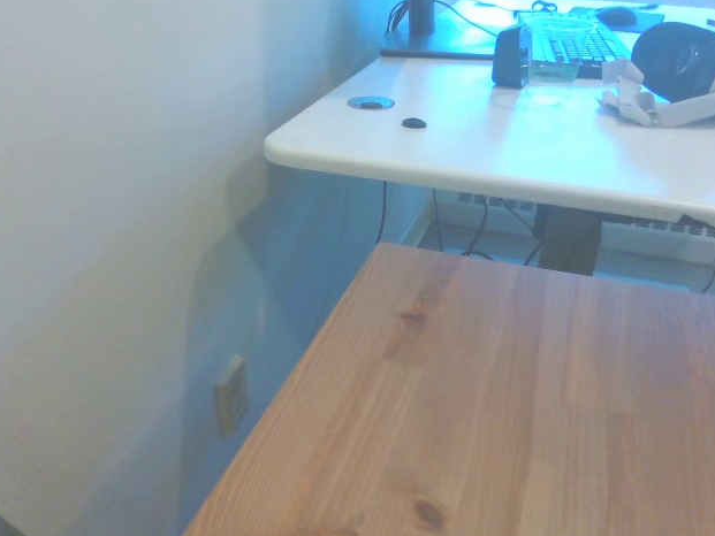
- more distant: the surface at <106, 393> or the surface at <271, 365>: surface at <271, 365>
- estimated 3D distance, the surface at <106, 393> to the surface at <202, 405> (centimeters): 21
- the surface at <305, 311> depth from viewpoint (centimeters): 119
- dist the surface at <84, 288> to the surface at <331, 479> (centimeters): 36
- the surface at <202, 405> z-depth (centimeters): 92
